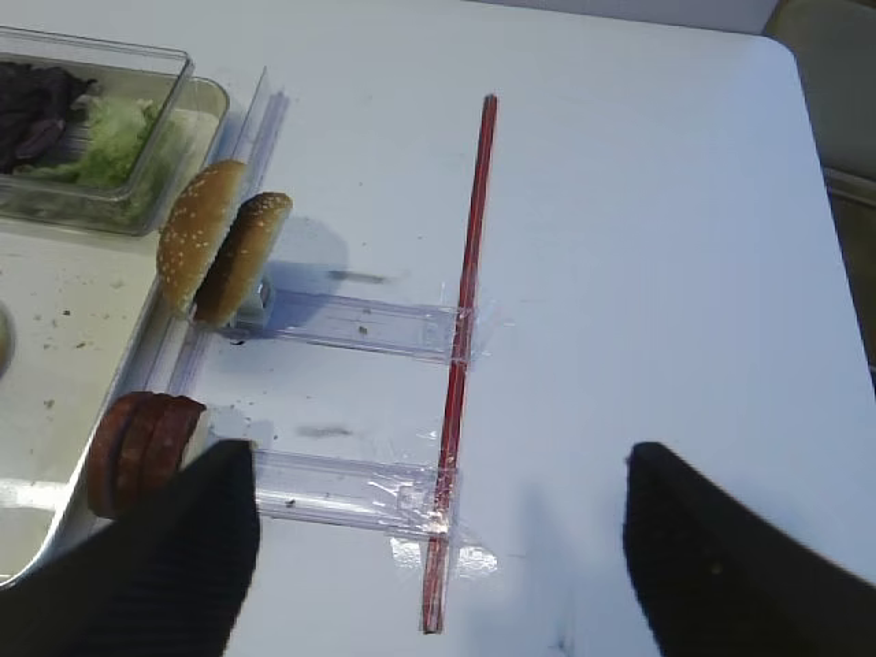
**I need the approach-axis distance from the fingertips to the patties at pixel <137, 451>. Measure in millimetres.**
about 177 millimetres

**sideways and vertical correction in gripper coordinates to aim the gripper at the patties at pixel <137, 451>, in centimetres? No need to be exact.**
14 centimetres left / 11 centimetres down

